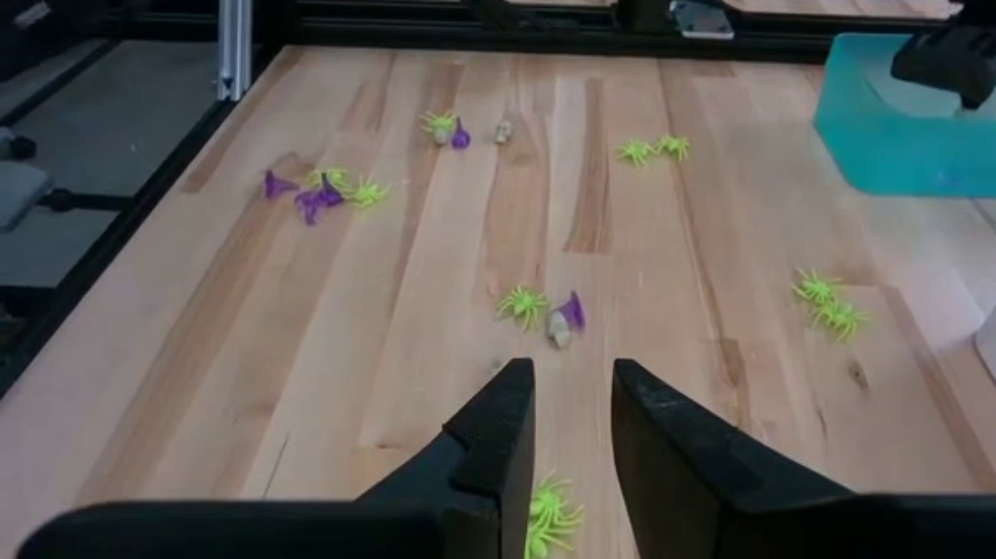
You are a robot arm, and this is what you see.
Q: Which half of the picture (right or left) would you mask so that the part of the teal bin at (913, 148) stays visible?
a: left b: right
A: a
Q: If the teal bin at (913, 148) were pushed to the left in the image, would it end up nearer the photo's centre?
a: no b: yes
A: b
